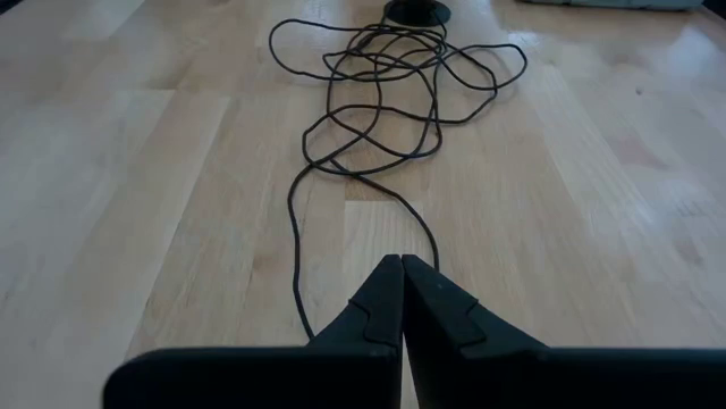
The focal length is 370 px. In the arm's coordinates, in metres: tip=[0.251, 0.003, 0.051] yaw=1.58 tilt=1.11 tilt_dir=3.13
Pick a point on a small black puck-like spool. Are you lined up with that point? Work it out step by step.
Small black puck-like spool: pixel (420, 17)
Spot straight below the gripper: (386, 348)
Offset right in the picture ≈ 0.042 m
Offset up in the picture ≈ 0.315 m
Picture right, in the arm's axes = (cos(yaw), sin(yaw)) = (cos(1.58), sin(1.58)) = (-0.009, 1.000)
Picture up, in the arm's axes = (-sin(yaw), cos(yaw)) = (-1.000, -0.009)
Move = offset right × picture right + offset up × picture up = 0.042 × (-0.009, 1.000) + 0.315 × (-1.000, -0.009) = (-0.315, 0.039) m
New position = tip + move = (0.251, 0.003) + (-0.315, 0.039) = (-0.064, 0.042) m
Length of the move = √((-0.315)² + 0.039²) = 0.317 m
Lined up (within 0.02 m)? 0.317 ≥ 0.02, so no
